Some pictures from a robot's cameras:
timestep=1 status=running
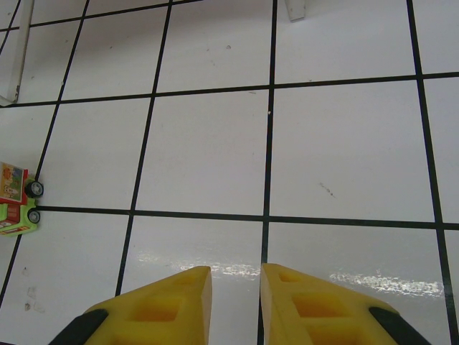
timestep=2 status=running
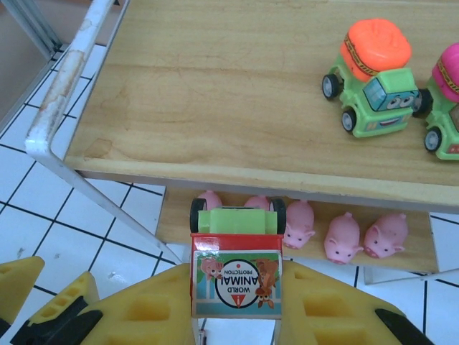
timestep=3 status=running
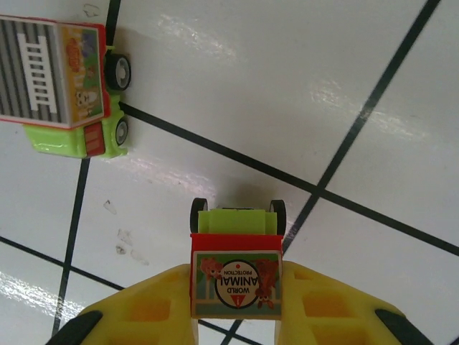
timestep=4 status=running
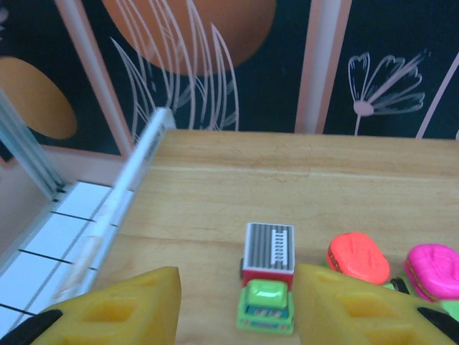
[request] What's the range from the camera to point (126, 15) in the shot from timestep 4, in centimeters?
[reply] 38.3
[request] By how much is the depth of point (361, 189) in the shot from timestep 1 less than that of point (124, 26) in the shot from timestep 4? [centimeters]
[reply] 21.7
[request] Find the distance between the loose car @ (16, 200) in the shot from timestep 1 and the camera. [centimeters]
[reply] 21.2
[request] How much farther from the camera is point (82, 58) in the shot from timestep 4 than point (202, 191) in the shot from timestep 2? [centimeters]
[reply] 12.9
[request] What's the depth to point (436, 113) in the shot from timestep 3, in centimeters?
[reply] 10.1
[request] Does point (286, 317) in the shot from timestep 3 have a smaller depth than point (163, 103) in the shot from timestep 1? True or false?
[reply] true
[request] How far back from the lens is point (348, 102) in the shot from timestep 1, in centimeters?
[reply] 19.7
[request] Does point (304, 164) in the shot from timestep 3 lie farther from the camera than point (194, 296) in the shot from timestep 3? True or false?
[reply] true
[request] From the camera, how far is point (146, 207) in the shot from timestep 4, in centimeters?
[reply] 22.0
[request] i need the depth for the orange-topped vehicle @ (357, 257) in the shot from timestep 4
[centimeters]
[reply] 14.4
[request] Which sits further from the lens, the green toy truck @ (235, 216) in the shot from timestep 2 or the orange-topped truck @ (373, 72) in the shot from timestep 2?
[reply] orange-topped truck
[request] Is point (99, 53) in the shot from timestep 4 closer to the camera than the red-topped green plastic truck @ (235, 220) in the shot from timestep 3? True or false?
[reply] false
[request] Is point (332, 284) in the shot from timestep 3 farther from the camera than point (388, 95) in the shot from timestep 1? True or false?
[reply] false
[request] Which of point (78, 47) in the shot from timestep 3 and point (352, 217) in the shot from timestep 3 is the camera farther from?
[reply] point (352, 217) in the shot from timestep 3
